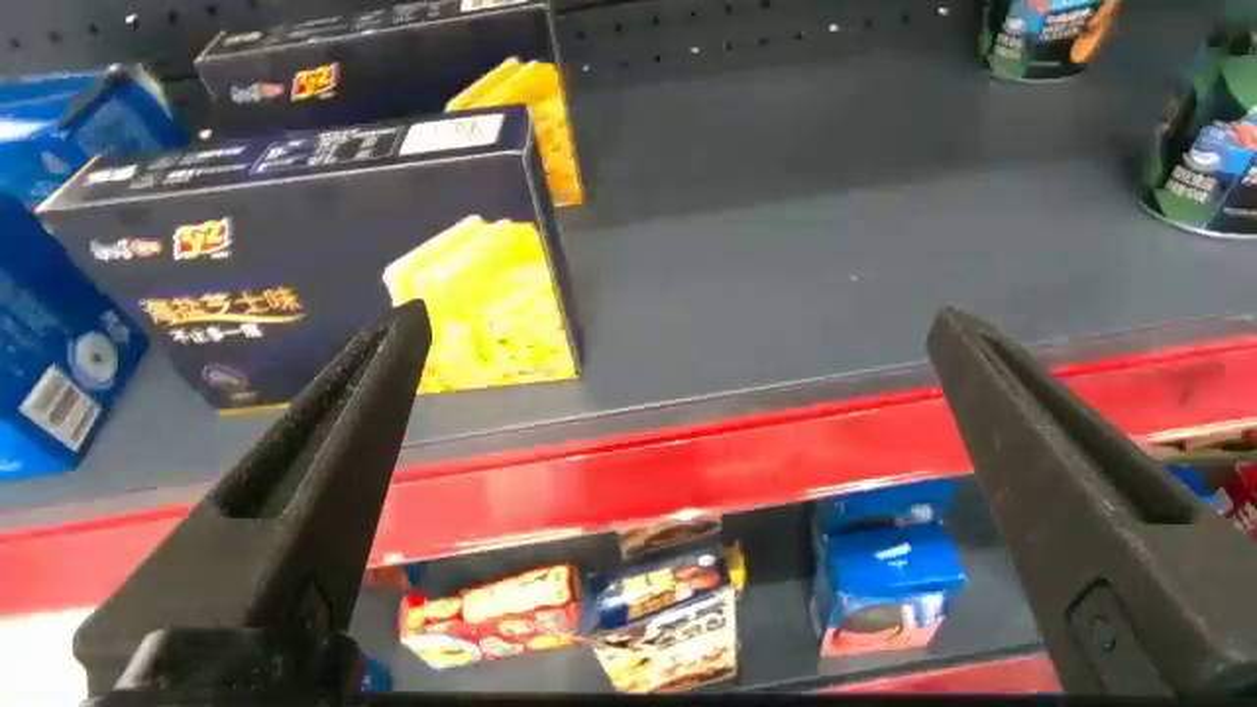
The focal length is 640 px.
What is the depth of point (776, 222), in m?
0.324
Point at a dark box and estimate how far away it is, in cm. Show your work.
Pixel: (260, 238)
Edges: (111, 294), (557, 240)
Apparent size = sqrt((557 - 111)^2 + (294 - 240)^2) = 449 px
True size ≈ 15.9 cm
Depth = focal length * true size / apparent size = 640 * 15.9 / 449 = 22.7 cm
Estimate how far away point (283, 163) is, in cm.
20.4
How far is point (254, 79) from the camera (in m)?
0.286
